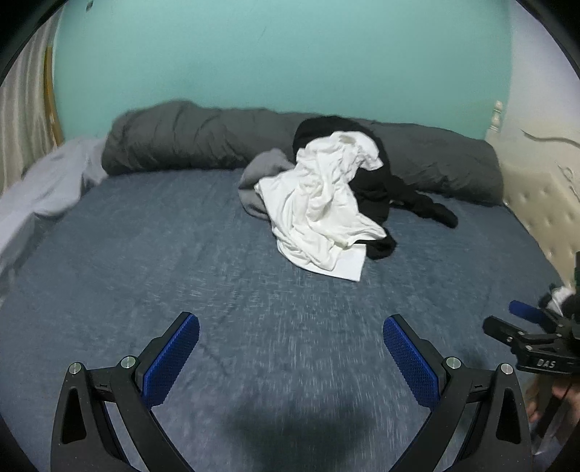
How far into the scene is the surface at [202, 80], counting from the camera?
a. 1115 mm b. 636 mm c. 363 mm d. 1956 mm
b.
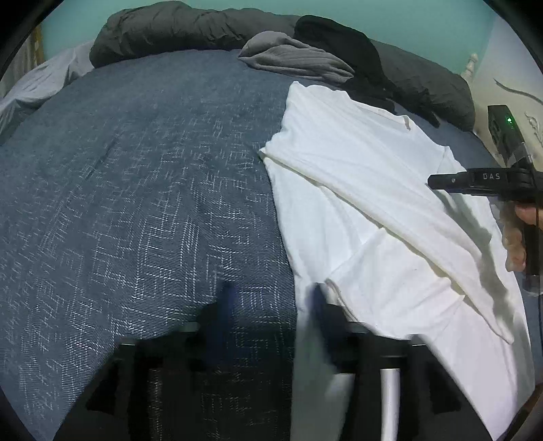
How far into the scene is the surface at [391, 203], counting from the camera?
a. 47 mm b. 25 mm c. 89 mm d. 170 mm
d.
